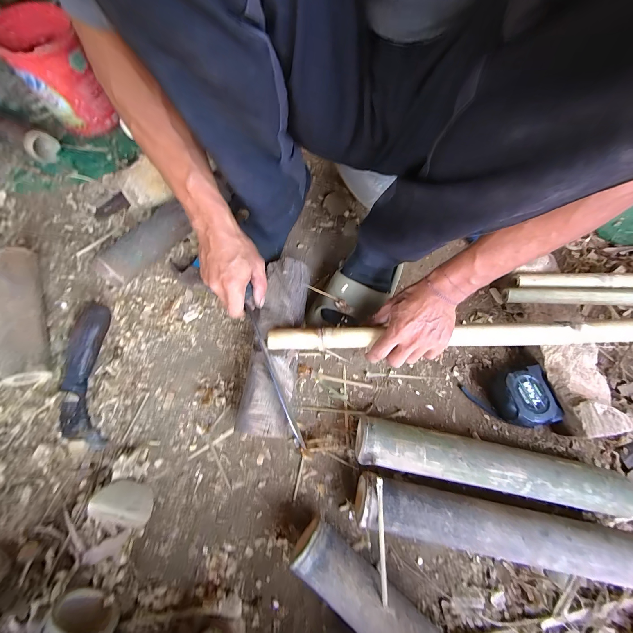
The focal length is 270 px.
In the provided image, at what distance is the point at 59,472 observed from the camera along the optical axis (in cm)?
38.8

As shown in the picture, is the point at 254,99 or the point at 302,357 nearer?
the point at 254,99

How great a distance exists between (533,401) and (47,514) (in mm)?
700

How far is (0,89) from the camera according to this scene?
2.105 ft

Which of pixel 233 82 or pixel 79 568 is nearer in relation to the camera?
pixel 233 82

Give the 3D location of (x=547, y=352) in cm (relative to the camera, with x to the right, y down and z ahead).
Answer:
(35.8, 5.6, 42.6)

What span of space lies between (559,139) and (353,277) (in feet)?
0.98

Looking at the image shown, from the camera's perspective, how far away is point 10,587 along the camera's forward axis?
337 millimetres

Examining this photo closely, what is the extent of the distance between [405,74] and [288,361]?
35.7cm

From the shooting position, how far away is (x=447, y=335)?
0.36 metres

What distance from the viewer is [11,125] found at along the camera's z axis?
0.54 meters

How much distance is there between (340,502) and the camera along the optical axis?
0.38 metres

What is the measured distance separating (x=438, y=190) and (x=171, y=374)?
436 millimetres

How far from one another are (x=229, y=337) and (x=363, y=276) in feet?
0.80

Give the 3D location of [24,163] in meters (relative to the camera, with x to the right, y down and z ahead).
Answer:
(-0.599, -0.314, 0.563)

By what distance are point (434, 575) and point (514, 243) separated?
42.0cm

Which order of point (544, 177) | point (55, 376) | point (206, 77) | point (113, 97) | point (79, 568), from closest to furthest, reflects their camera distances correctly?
point (544, 177) → point (206, 77) → point (113, 97) → point (79, 568) → point (55, 376)

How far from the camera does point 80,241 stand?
0.52m

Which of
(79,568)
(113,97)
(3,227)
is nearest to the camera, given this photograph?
(113,97)

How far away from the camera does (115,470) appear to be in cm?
37.1

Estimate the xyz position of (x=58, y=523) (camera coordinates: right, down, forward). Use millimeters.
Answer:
(-350, 281, 373)

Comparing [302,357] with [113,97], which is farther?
[302,357]

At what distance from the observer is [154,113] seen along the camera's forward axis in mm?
297
